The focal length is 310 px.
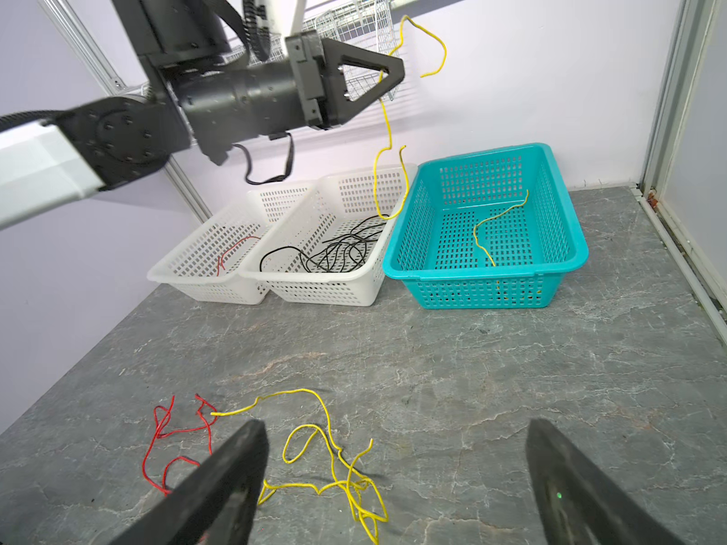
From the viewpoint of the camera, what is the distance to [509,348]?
1.297ft

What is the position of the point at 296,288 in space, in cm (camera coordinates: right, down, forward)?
(-11.2, 2.5, 54.7)

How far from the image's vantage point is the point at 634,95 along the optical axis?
488 millimetres

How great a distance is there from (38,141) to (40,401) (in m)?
0.664

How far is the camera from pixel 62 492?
491mm

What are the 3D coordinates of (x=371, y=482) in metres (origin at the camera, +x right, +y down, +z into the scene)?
(0.012, 0.214, 0.342)

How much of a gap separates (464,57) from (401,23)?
0.425ft

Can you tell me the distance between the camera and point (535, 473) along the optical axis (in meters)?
0.085

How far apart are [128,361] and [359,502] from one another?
0.574 m

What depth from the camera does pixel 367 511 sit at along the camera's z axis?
0.328m

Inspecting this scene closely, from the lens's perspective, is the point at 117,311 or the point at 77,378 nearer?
the point at 77,378

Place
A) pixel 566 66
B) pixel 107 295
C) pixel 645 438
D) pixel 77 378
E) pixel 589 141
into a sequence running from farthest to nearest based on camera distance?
pixel 107 295 > pixel 77 378 > pixel 589 141 > pixel 566 66 > pixel 645 438

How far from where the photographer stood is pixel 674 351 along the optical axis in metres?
0.319

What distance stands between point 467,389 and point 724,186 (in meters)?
0.445

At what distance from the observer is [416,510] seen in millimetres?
312

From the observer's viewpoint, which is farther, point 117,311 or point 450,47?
point 117,311

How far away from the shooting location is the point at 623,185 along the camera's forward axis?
566 millimetres

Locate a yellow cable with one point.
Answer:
[390, 141]
